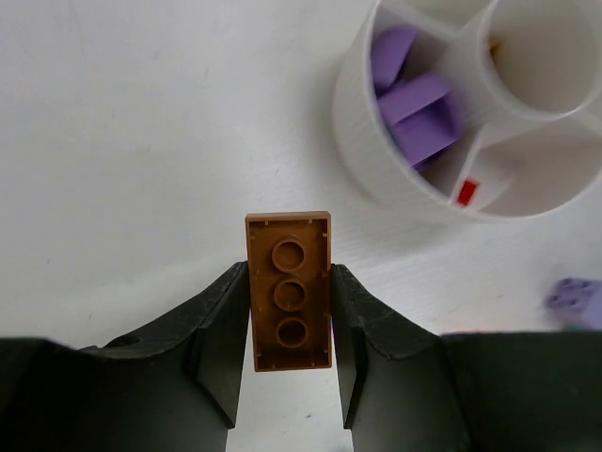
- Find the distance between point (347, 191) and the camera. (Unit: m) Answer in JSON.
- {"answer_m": 0.264}
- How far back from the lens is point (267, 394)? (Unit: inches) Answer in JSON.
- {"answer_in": 10.0}
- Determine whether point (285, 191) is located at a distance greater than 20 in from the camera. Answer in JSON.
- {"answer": false}
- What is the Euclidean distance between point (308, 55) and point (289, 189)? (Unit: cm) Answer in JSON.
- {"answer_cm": 9.7}
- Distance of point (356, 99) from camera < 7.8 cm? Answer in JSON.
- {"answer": false}
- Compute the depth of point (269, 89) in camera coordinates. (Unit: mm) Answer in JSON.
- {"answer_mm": 256}
